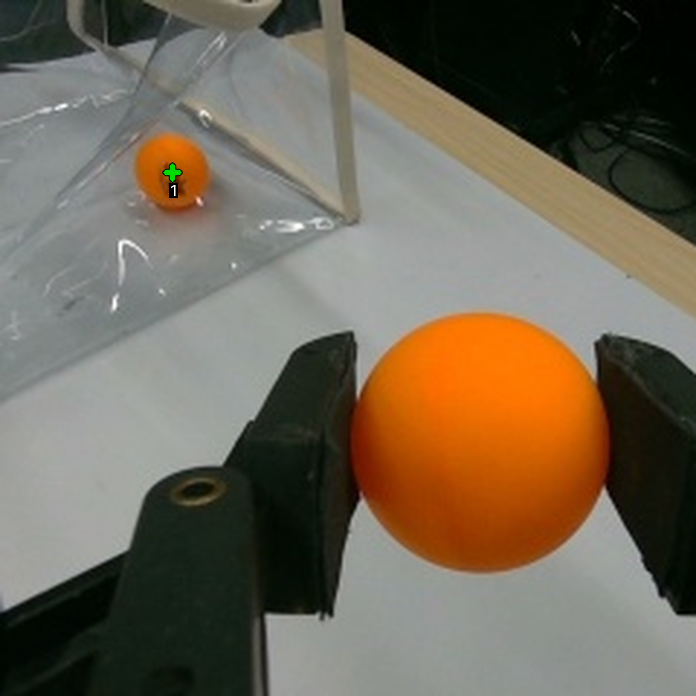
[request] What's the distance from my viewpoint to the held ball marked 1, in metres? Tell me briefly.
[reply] Close to 0.343 m.
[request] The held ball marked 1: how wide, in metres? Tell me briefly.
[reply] Around 0.040 m, I'd say.
